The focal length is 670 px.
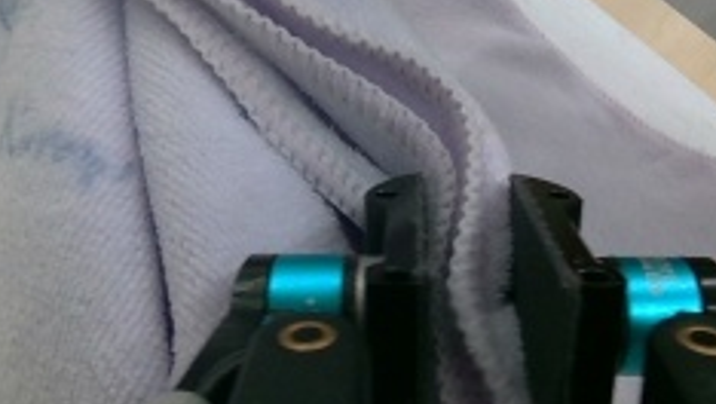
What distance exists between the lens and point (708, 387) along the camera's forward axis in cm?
6.0

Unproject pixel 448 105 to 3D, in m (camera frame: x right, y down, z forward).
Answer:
(0.014, -0.015, 0.105)

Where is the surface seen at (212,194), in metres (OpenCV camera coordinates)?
(-0.022, -0.001, 0.104)

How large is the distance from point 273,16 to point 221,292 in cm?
4.7

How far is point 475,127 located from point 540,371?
40 mm

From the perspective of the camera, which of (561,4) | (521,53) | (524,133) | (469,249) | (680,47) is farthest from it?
(680,47)

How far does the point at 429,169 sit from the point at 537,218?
2.2 cm

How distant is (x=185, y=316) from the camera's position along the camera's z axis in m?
0.096

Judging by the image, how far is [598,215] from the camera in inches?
8.67

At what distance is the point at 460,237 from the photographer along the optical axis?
0.315ft

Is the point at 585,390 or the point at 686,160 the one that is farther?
the point at 686,160

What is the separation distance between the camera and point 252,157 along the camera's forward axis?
111 mm

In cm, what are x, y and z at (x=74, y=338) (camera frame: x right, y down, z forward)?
(-4.1, 2.0, 10.0)

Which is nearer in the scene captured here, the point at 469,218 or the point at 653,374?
the point at 653,374

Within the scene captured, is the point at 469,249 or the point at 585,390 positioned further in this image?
the point at 469,249

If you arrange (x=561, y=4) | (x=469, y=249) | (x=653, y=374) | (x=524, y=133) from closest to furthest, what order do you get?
(x=653, y=374) → (x=469, y=249) → (x=524, y=133) → (x=561, y=4)

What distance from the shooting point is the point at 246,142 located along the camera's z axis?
113 mm

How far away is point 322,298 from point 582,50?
0.245 m

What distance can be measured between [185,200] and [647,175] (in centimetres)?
19.1

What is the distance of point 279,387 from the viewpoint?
6.2cm

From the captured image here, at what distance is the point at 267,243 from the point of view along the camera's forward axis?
0.103 meters

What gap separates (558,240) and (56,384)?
0.074 m

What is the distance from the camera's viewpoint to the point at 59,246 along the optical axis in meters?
0.104
